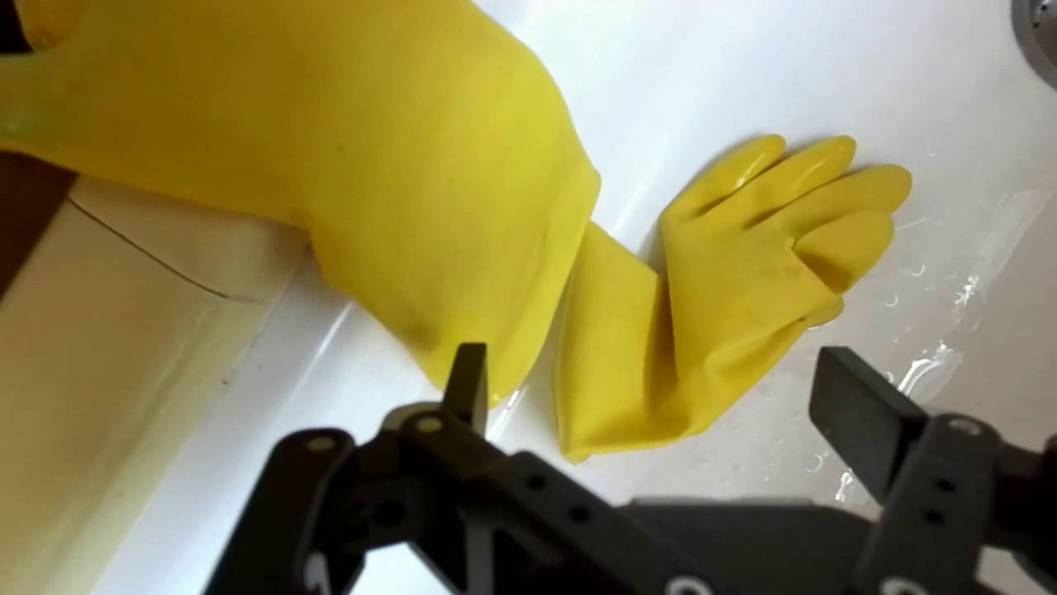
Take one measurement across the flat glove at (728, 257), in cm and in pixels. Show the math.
Real size ~ 21.2 cm
Edges: (555, 409), (855, 148)
Size in the image = sqrt((855 - 555)**2 + (409 - 148)**2) = 398 px
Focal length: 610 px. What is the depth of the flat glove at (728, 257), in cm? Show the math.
Distance = focal length * real size / size in the image = 610 * 21.2 / 398 = 32.5 cm
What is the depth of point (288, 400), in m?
0.197
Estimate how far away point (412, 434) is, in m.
0.112
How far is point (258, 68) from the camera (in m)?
0.153
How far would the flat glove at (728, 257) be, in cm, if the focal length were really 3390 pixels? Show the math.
Distance = focal length * real size / size in the image = 3390 * 21.2 / 398 = 180.6 cm
